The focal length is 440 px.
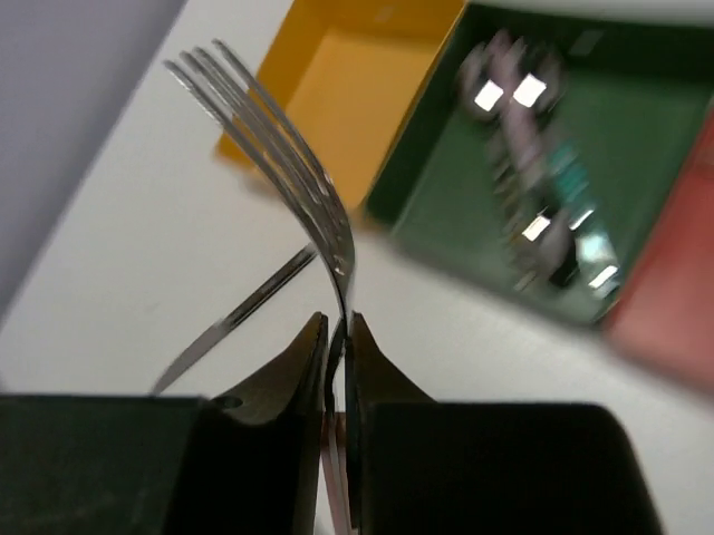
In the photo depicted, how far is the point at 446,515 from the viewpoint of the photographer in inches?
1.16

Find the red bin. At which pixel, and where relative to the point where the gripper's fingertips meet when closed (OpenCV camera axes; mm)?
[671,313], offset (213, 10, 136)

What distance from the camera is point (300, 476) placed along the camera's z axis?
0.227 feet

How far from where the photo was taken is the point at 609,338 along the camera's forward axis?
0.972 feet

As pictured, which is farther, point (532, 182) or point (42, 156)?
point (42, 156)

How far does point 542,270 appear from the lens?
0.306 meters

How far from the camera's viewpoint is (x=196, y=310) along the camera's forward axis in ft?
1.462

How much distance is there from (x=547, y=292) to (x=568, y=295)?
0.048ft

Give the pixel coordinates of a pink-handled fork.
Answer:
(279, 156)

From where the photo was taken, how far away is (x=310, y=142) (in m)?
0.447

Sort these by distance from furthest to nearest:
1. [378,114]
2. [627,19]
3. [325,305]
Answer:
[378,114]
[325,305]
[627,19]

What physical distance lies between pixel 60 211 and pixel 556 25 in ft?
2.212

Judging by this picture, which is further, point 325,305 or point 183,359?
point 183,359

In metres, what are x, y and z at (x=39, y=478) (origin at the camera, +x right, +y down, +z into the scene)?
(-0.022, 0.014, 0.031)

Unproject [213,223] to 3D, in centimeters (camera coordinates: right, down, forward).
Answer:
(-15.5, -5.5, 47.0)

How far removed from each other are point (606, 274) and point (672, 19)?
16.3 cm

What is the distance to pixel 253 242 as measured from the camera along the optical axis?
1.447 ft

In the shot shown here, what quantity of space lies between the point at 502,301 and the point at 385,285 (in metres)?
0.096

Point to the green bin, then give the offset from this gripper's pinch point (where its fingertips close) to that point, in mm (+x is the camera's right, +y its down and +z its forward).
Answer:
(491,223), offset (113, -57, 197)

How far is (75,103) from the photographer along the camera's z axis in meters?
0.604

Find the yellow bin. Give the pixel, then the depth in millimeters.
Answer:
[346, 79], 450 millimeters
